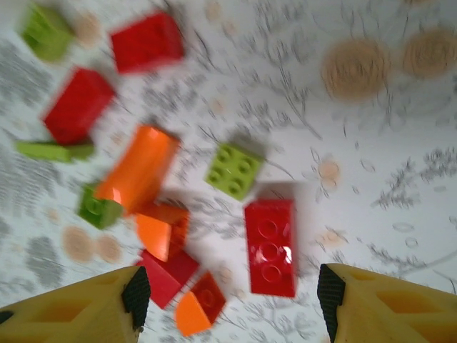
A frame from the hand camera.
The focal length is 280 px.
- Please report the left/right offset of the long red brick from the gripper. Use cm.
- right: 2.5cm
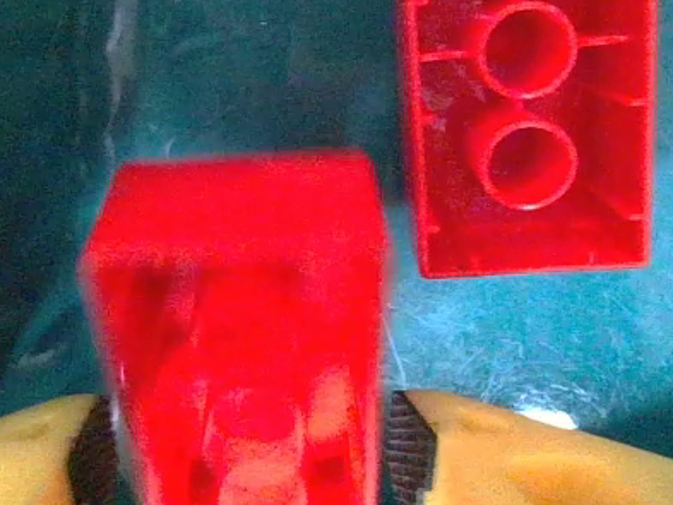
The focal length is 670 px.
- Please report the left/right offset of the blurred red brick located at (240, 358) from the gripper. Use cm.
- left: 0.2cm
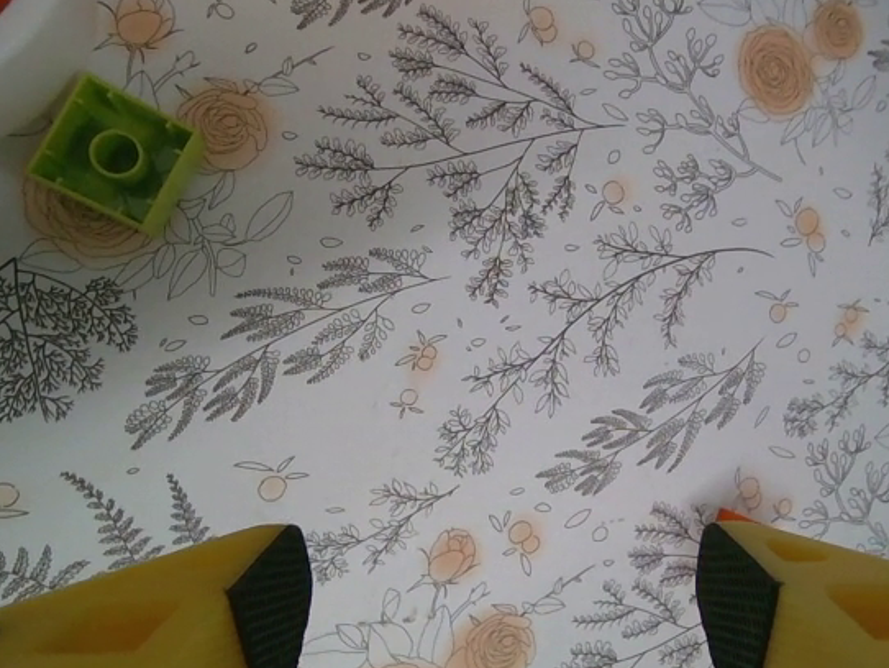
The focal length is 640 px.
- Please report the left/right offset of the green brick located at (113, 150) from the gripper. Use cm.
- left: 10.7cm
